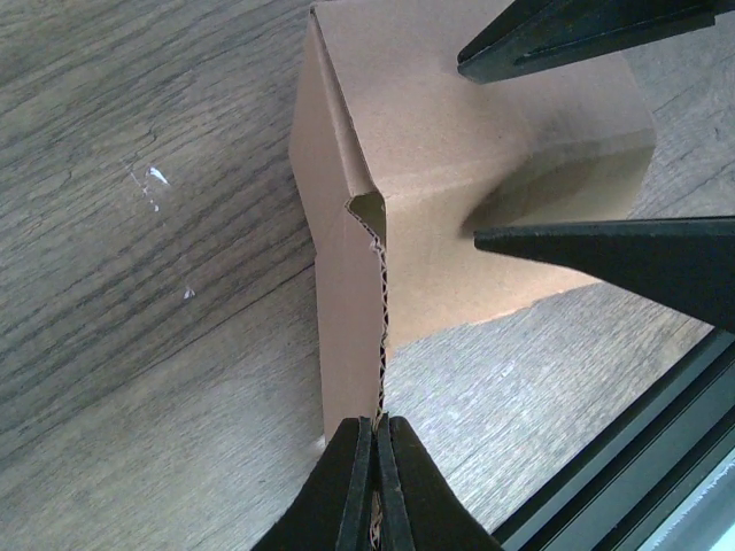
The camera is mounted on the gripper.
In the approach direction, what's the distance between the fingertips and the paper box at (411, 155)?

5.3 cm

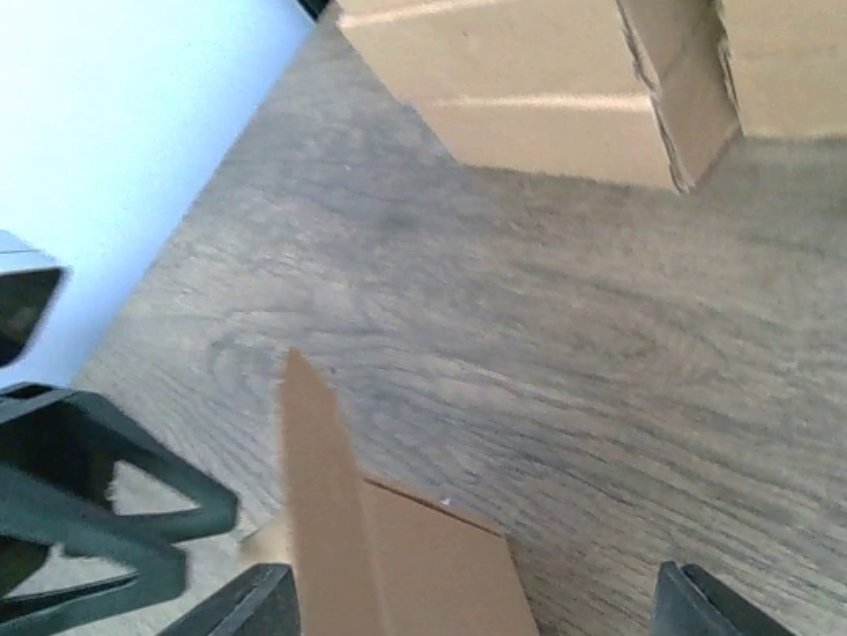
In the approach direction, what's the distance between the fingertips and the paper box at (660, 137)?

25.4 cm

